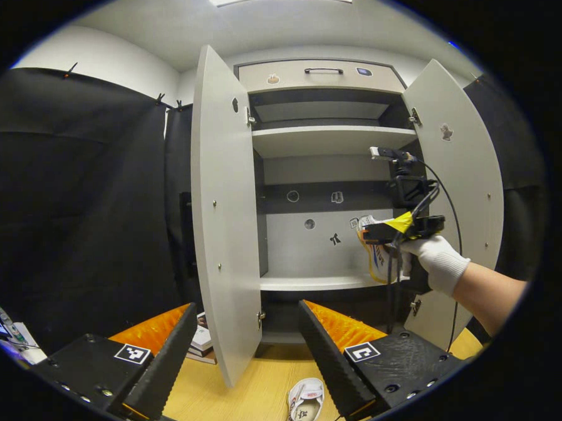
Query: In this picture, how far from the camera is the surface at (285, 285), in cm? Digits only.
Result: 45.0
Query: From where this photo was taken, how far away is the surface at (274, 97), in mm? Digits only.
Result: 529
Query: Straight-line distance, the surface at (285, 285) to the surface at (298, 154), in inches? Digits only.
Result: 19.0
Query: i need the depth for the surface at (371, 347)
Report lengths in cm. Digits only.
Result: 6.9
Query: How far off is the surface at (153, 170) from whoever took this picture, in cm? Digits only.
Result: 93.6
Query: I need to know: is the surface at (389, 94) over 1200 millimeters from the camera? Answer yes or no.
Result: No.
